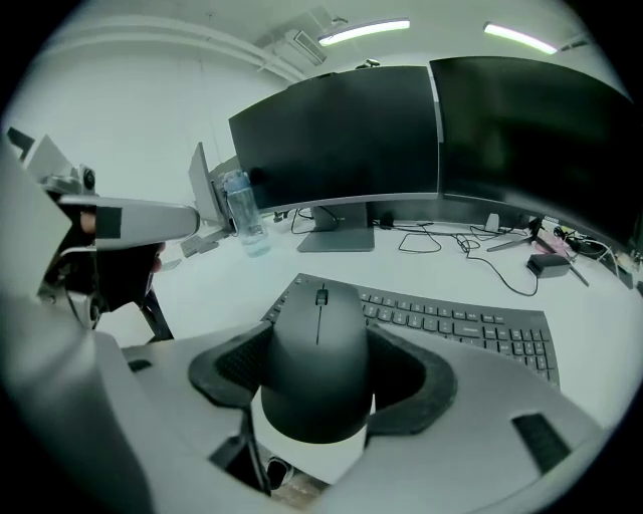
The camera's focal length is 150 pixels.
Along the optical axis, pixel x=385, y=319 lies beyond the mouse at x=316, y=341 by 3.2 inches.
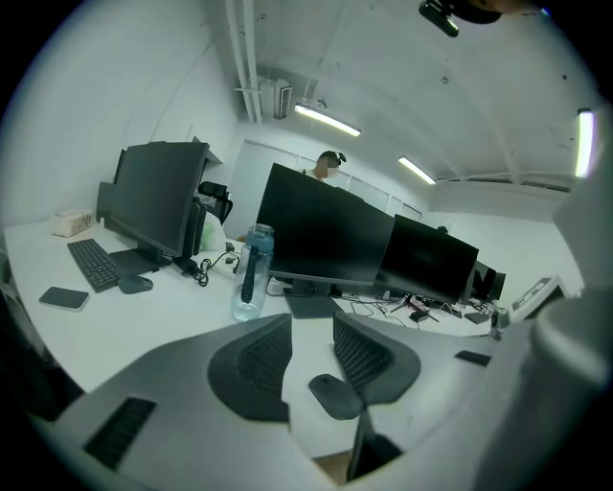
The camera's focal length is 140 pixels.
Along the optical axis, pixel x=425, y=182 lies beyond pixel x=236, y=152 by 40.0 inches.
